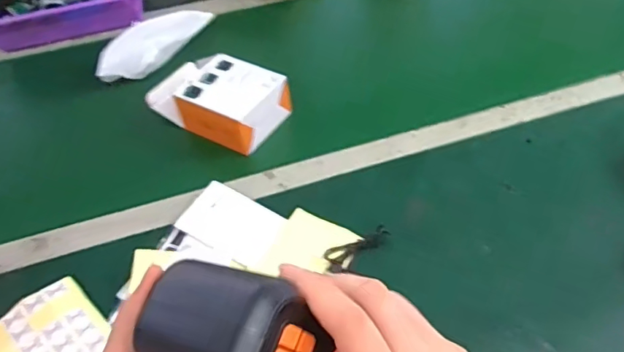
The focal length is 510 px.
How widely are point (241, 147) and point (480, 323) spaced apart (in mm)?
353

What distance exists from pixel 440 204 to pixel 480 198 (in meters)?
0.04

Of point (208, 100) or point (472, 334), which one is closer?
point (472, 334)

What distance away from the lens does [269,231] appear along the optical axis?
22.39 inches

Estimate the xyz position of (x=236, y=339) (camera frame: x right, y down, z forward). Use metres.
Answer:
(-0.031, 0.068, 0.217)

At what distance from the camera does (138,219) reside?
1.983 feet

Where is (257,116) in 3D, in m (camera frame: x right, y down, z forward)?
(-0.069, -0.076, 0.646)

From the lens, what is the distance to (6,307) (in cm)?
53.4

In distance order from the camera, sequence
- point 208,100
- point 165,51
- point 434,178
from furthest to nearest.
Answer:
point 165,51, point 208,100, point 434,178

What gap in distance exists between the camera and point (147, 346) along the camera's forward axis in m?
0.25

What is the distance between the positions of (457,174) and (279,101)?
25.5 cm

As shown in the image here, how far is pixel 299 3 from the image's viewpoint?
0.96m

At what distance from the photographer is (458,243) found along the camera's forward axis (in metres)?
0.51

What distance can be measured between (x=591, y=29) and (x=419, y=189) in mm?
894

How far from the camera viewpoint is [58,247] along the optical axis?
0.59 meters

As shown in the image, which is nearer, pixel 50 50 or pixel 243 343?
pixel 243 343

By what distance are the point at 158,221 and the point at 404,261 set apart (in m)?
0.28

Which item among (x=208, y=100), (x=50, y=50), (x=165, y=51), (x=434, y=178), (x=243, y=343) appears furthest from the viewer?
(x=50, y=50)

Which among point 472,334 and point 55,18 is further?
point 55,18

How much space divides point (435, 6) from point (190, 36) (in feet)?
1.69

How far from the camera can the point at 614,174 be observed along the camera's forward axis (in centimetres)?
53.8

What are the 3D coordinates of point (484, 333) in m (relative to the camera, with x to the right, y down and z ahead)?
(0.158, 0.143, 0.460)

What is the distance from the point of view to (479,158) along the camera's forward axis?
0.59 m
